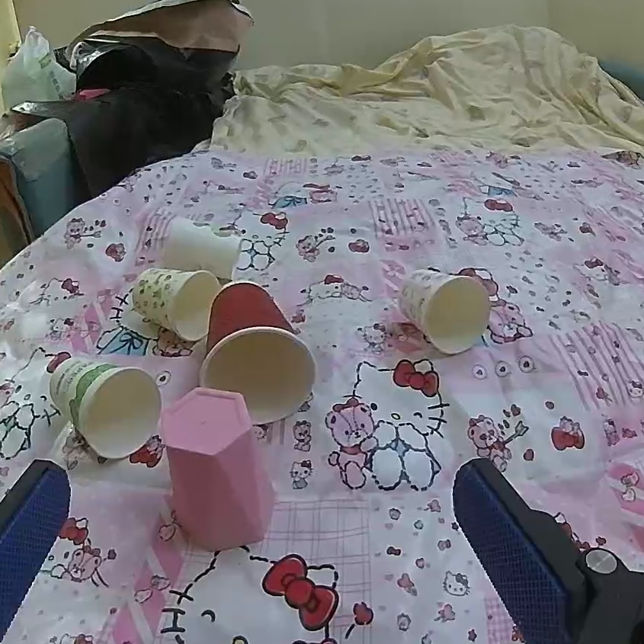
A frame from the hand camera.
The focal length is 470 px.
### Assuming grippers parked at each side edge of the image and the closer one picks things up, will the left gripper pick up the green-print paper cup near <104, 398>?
yes

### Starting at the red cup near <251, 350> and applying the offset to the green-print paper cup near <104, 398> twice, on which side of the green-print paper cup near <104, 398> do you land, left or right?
left

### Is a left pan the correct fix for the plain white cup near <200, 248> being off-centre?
yes

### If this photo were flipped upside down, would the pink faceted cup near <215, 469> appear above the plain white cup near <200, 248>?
yes

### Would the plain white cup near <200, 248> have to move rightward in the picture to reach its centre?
yes

